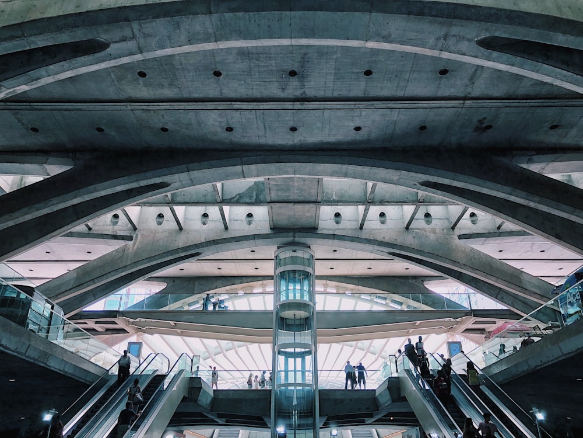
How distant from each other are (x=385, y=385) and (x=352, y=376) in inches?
105

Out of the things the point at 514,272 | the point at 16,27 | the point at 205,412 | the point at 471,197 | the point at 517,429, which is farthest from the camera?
the point at 514,272

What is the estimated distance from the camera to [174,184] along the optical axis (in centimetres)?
1700

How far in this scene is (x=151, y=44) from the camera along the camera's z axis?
33.3 feet

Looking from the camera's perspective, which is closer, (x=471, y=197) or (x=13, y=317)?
(x=13, y=317)

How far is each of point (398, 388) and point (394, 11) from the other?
49.7ft

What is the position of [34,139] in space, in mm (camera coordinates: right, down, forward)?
(-8326, -2580, 15719)

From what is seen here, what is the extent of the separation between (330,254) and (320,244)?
4.96 meters

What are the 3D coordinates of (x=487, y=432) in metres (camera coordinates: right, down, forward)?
(4.63, 5.03, 11.45)

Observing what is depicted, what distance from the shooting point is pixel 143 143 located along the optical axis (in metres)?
16.0

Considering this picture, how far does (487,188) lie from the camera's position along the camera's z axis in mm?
15539

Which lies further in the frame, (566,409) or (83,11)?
(566,409)

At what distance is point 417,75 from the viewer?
1327cm

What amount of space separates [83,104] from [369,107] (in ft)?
27.5

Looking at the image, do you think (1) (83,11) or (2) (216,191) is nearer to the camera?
(1) (83,11)

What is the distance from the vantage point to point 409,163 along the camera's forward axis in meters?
16.1

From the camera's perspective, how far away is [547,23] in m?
9.07

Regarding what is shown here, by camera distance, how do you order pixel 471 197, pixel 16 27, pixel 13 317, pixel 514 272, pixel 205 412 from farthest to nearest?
pixel 514 272, pixel 205 412, pixel 471 197, pixel 13 317, pixel 16 27

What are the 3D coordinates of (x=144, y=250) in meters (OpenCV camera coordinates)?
(-7.77, 1.68, 25.58)

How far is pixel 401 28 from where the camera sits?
10.0m

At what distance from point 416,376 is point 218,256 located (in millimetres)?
17341

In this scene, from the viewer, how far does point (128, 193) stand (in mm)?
17344

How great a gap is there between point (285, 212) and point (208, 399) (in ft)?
30.4
